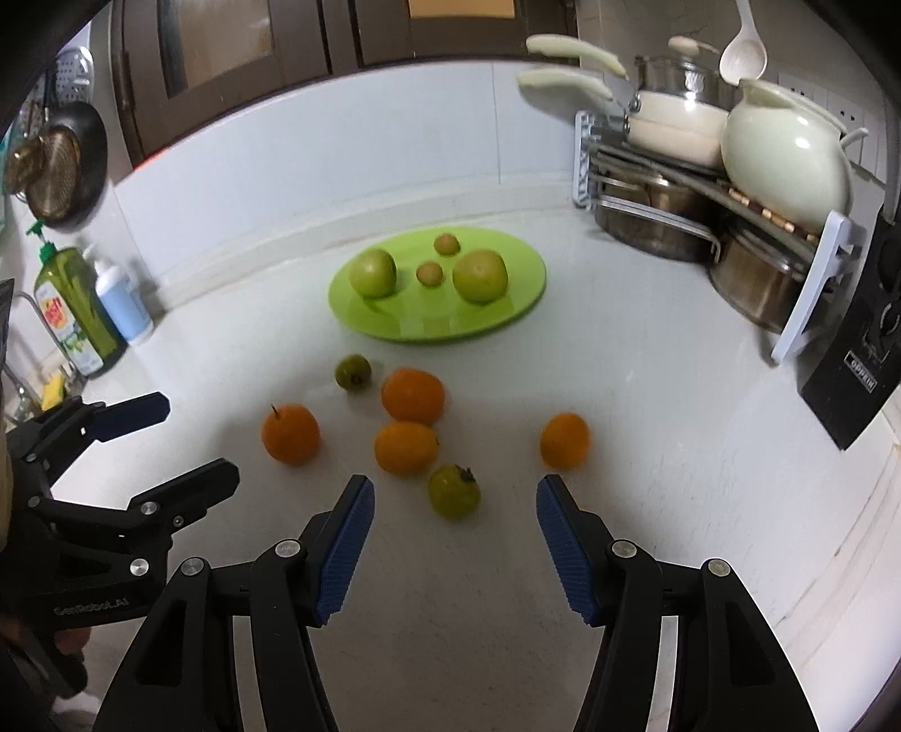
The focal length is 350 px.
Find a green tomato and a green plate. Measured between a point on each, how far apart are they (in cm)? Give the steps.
Green tomato: at (455, 494), depth ≈ 17.5 cm
Green plate: at (414, 313), depth ≈ 31.6 cm
Offset across the image ≈ 12.9 cm
Depth offset = 31.6 − 17.5 = 14.1 cm
Distance = √(offset across the image² + depth offset²) = √(12.9² + 14.1²) = 19.1 cm
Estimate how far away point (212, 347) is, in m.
0.33
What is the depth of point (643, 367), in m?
0.25
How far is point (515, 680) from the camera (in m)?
0.12
